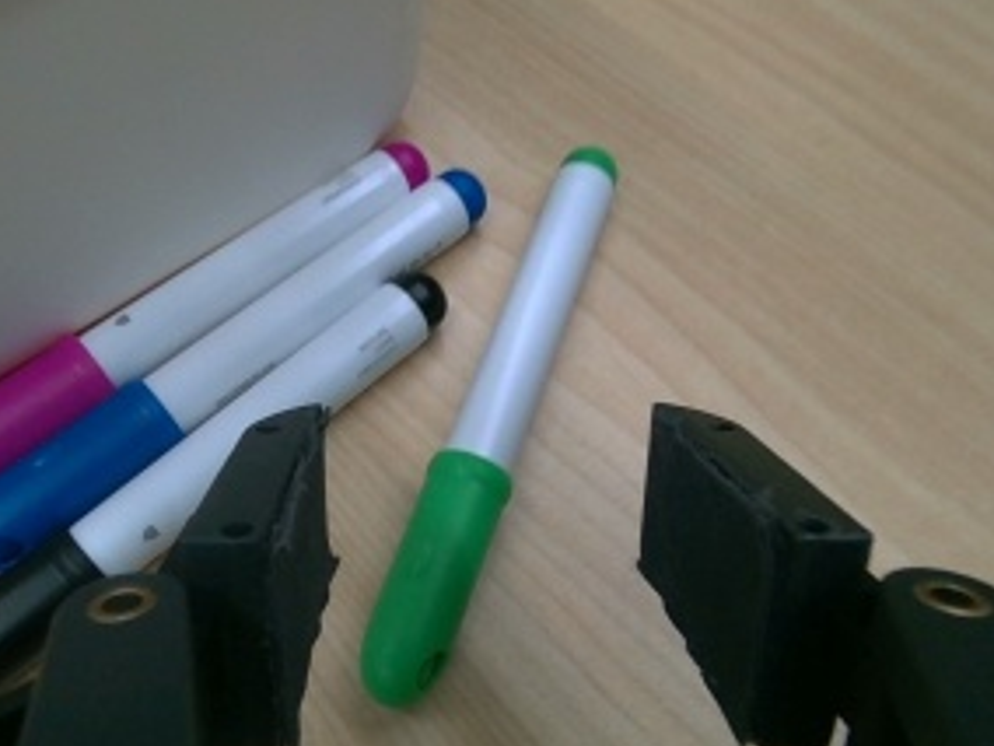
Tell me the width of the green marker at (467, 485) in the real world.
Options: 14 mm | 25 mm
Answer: 14 mm
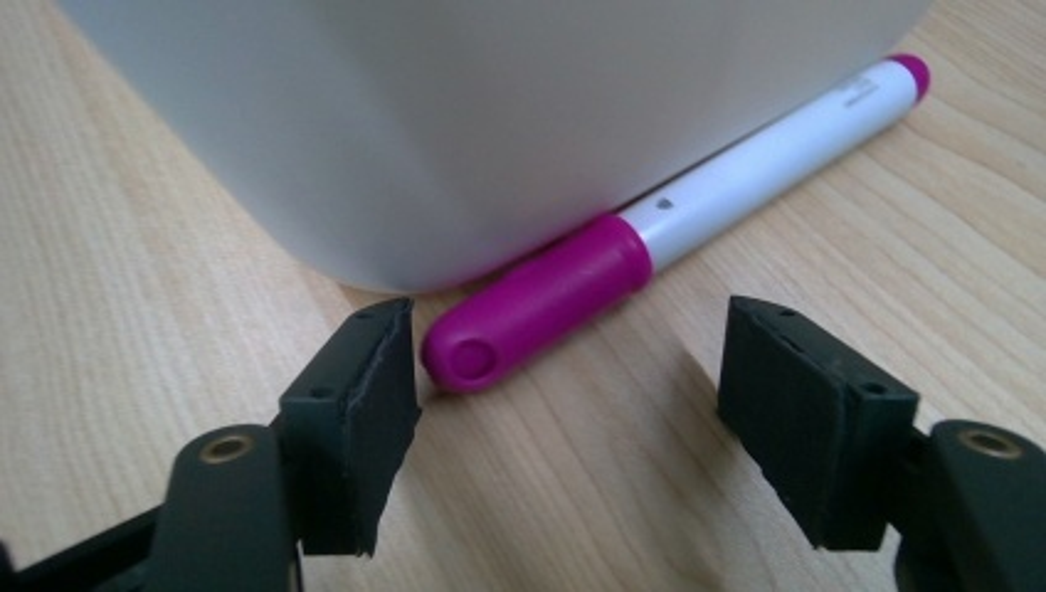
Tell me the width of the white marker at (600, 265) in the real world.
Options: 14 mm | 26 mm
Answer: 14 mm
